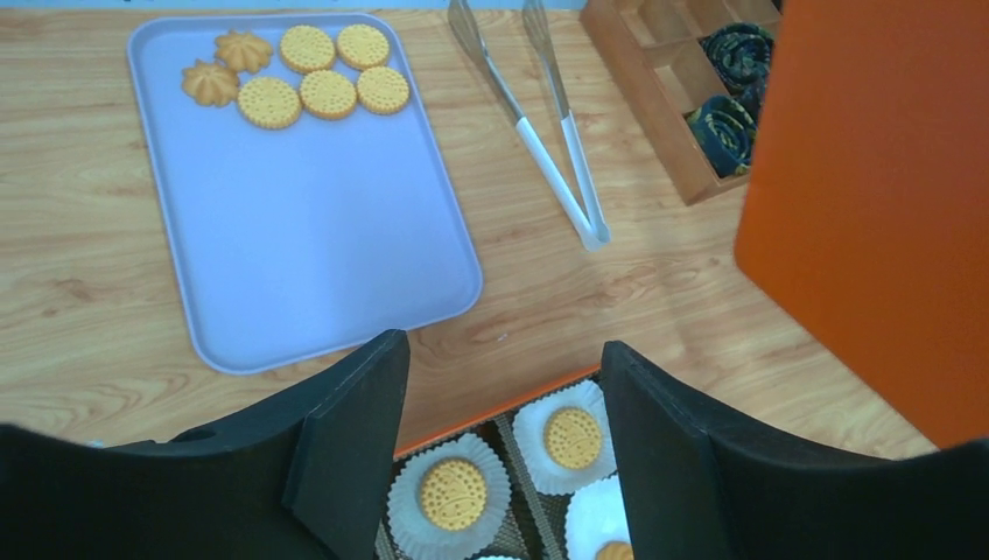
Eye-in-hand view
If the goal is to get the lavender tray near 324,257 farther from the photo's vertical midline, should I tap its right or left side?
Right.
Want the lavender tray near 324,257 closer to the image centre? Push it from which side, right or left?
Left.
